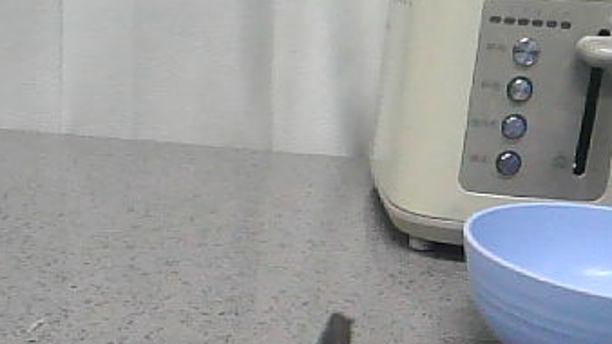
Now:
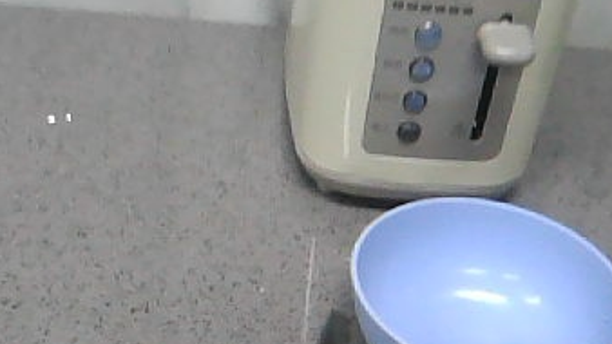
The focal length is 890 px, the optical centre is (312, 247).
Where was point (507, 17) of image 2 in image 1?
[605, 32]
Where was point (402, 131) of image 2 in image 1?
[502, 162]
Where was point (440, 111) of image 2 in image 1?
[541, 138]
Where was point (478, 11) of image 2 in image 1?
[576, 26]
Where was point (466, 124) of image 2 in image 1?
[568, 154]
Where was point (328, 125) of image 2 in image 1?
[424, 162]
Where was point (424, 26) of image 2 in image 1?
[522, 41]
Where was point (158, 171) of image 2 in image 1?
[245, 229]
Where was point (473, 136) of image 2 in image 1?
[576, 170]
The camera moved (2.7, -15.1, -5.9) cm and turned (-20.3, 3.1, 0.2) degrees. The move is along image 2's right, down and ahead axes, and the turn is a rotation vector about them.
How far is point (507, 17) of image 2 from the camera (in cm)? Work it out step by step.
Match in image 1: (605, 32)
Lens distortion: small
With the camera's turn undone = (605, 32) rotated by (20.3, -3.1, -0.2) degrees = (595, -344)
Disparity in y = -344 - 17 = -361 px
Pixels from centre = -344 - 247 = -591 px
Depth = (focal length * move down - pixels from centre * move ahead) / disparity = (890 * (-15.1) - (-591) * (-5.9)) / (-361) = (-13439 - 3486.9) / (-361) = -16925.9 / (-361) = 46.9 cm
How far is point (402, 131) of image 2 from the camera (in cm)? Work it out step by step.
Match in image 1: (502, 162)
Lens distortion: small
With the camera's turn undone = (502, 162) rotated by (20.3, -3.1, -0.2) degrees = (468, -180)
Disparity in y = -180 - 131 = -311 px
Pixels from centre = -180 - 247 = -427 px
Depth = (focal length * move down - pixels from centre * move ahead) / disparity = (890 * (-15.1) - (-427) * (-5.9)) / (-311) = (-13439 - 2519.3) / (-311) = -15958.3 / (-311) = 51.3 cm
